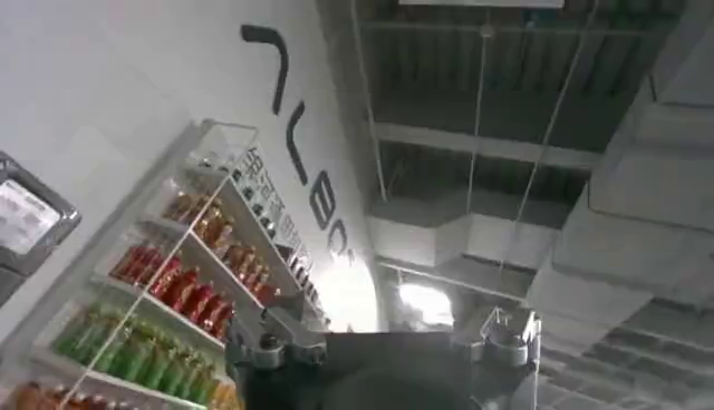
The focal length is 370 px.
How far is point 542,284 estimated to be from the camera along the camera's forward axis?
129.40 inches

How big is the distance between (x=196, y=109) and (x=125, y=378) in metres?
1.183

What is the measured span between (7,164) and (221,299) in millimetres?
1505

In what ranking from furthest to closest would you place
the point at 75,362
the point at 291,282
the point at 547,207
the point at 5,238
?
the point at 547,207 → the point at 291,282 → the point at 75,362 → the point at 5,238

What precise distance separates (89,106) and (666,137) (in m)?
2.556

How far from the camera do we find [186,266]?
168.8cm

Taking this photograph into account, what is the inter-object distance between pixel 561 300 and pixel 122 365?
3.329 m

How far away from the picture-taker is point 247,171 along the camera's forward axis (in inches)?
86.88

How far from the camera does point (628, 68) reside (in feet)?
8.591

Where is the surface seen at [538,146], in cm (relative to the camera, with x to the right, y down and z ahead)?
(129.5, -48.2, 269.1)

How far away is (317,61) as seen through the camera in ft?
8.825

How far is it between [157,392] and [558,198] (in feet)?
11.416

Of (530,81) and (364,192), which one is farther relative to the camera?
(364,192)

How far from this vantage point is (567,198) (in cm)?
345.1

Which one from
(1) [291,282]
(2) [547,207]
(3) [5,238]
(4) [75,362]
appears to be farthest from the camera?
(2) [547,207]

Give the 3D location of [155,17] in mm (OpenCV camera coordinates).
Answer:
(-832, -788, 1477)

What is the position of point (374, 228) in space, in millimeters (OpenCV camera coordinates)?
(152, 196, 4382)

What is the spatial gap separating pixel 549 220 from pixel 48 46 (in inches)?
138.61

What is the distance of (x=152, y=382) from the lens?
145.4cm

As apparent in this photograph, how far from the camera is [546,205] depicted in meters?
3.447

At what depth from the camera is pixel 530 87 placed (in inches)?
120.17

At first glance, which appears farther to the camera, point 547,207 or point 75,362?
point 547,207

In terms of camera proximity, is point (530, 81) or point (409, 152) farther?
point (409, 152)
